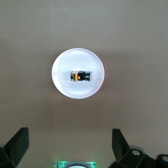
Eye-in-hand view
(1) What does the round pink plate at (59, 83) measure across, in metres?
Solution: About 0.186 metres
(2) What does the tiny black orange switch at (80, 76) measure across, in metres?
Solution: About 0.034 metres
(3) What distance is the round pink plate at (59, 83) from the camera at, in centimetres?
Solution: About 52.8 centimetres
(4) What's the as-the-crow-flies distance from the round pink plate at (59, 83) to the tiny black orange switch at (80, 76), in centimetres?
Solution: About 9.3 centimetres
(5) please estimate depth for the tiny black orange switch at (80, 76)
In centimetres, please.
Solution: About 48.1 centimetres
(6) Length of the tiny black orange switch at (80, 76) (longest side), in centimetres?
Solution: About 6.4 centimetres
